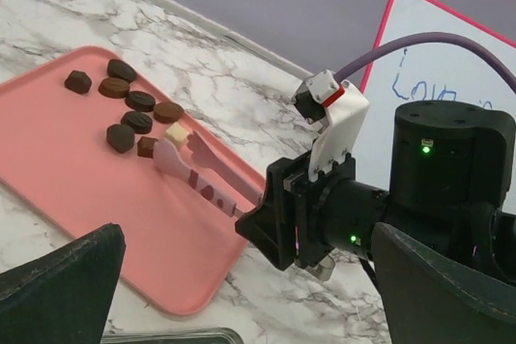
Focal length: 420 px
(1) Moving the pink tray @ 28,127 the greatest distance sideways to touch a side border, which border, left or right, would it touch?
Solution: right
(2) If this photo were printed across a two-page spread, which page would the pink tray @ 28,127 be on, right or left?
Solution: left
